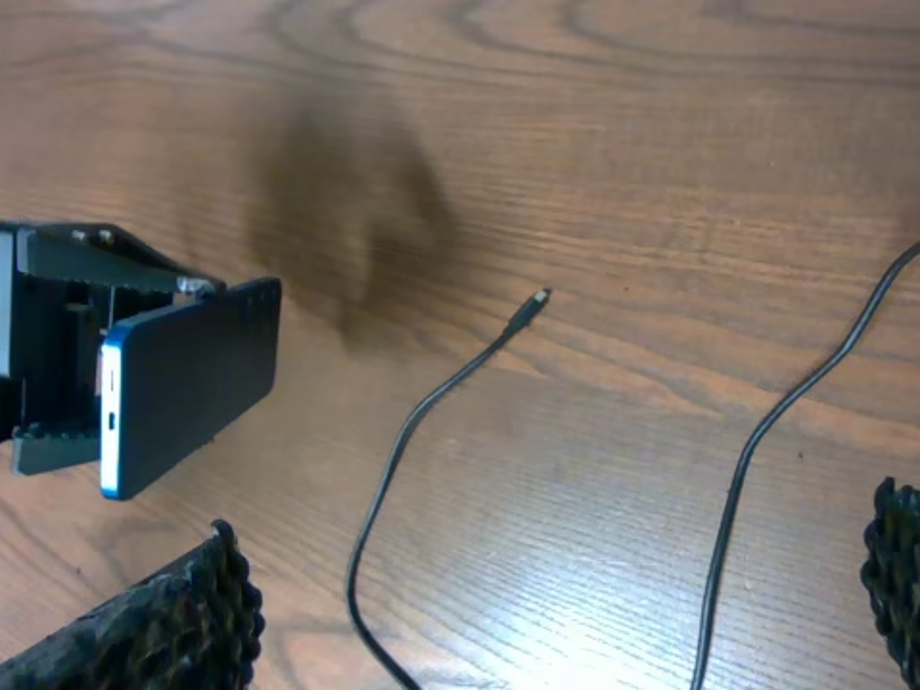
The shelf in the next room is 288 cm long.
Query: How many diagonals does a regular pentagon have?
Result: A regular pentagon has five diagonals.
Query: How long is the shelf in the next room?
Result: 288 cm.
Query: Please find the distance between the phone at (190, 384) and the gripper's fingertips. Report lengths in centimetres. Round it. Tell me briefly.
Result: About 25 cm straight-line.
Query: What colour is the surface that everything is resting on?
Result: The surface is brown.
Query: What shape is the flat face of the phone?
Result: A rectangle with rounded corners.
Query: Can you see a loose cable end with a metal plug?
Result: Yes, you can.
